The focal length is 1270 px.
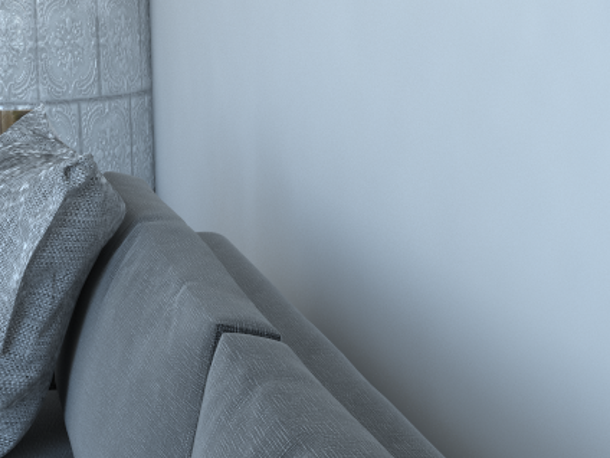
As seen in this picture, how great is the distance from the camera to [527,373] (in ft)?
4.71

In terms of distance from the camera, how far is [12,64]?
3525 millimetres

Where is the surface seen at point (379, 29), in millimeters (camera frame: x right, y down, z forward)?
(106, -280, 1787)

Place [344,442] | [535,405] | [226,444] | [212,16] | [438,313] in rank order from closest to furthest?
[344,442]
[226,444]
[535,405]
[438,313]
[212,16]

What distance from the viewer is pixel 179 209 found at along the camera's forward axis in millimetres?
3532

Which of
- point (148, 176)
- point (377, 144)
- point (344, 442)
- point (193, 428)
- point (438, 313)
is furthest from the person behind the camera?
point (148, 176)

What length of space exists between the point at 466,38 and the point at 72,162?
0.54 meters

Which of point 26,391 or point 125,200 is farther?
point 125,200

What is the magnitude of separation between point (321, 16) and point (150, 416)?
0.87 meters

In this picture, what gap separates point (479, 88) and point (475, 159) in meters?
0.09

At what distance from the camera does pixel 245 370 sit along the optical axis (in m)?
1.18

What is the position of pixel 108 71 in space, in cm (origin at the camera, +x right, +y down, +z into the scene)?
(-57, -45, 364)

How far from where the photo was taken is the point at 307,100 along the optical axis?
2.18 m

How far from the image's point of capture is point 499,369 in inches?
59.2

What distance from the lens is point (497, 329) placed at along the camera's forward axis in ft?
4.92

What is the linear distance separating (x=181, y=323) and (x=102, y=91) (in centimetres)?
233

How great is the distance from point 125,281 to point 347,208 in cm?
47

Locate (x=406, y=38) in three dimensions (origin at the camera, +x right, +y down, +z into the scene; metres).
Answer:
(0.14, -0.25, 1.69)

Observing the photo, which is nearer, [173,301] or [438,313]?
[173,301]

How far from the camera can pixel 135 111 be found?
3750mm

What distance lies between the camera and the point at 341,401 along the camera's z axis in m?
1.42

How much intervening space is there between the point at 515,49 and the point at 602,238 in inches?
9.6

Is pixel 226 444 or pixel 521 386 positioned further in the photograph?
pixel 521 386
